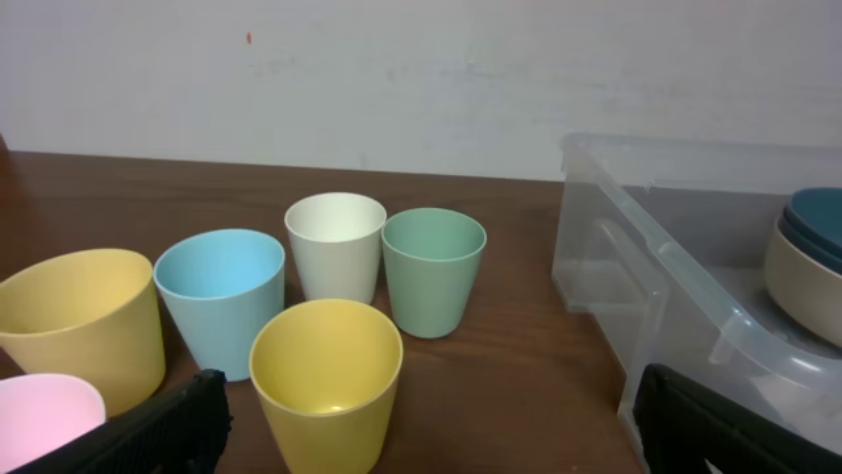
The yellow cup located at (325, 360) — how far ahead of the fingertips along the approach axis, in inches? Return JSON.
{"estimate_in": 5.1}
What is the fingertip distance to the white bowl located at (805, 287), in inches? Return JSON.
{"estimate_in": 15.3}
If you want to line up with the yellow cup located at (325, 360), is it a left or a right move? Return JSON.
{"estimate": "left"}
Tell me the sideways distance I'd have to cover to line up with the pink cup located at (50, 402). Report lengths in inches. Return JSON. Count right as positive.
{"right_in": -6.6}
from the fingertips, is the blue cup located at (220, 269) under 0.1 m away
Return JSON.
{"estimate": false}
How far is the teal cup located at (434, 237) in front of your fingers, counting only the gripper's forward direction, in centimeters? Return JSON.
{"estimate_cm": 24.6}
